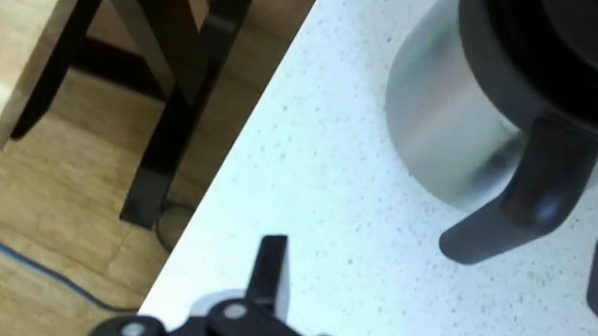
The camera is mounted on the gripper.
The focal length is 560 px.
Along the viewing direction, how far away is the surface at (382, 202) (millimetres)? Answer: The depth is 379 millimetres.
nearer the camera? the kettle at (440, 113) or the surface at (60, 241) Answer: The kettle at (440, 113) is closer.
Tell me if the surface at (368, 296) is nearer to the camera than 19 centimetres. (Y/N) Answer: N
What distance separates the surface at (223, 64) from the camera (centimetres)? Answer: Looks like 129.8 centimetres.
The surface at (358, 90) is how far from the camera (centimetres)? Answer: The camera is 39.7 centimetres from the surface at (358, 90).
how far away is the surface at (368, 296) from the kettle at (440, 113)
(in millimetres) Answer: Best guess: 132 millimetres.
